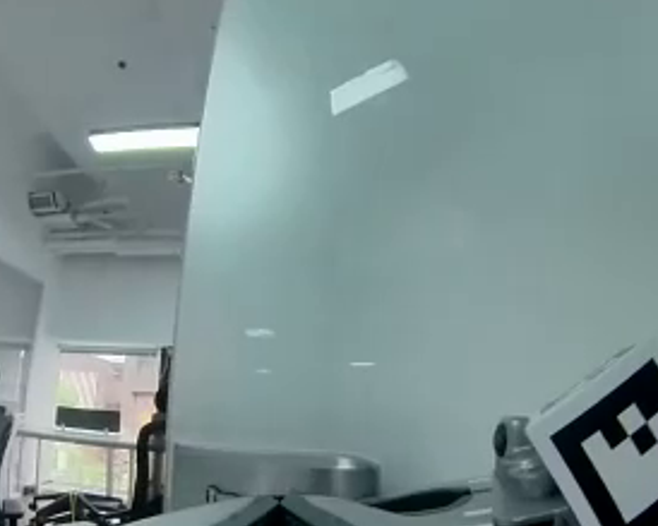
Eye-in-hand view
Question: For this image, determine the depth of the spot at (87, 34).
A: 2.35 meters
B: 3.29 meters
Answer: A

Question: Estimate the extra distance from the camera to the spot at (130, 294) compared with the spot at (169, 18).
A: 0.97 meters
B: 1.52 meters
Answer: B

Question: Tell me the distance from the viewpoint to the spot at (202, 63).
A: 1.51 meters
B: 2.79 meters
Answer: B

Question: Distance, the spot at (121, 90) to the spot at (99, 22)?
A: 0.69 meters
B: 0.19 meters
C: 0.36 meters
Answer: A

